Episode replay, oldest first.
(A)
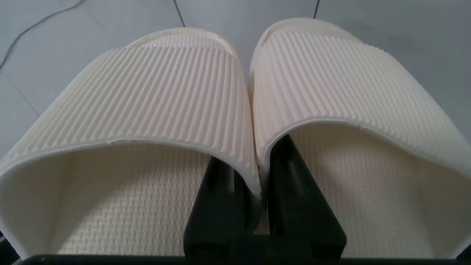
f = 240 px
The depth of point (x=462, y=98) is 302 millimetres.
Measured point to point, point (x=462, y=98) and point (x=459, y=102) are 8 millimetres apart.
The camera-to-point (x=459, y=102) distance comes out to 301 millimetres.
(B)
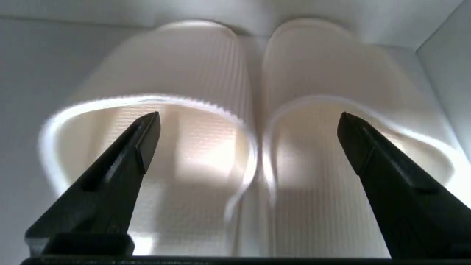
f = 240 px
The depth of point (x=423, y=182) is 76 millimetres.
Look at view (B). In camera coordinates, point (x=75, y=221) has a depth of 65 millimetres.
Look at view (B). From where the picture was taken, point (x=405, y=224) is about 77 millimetres away.
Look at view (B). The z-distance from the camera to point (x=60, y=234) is 60 millimetres.
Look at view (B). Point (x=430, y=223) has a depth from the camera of 67 millimetres.
